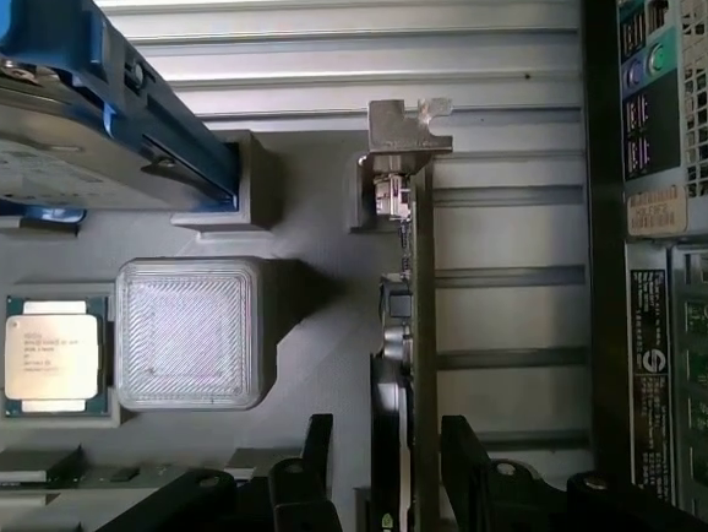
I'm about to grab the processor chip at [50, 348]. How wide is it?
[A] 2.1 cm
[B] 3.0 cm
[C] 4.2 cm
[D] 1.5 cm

C

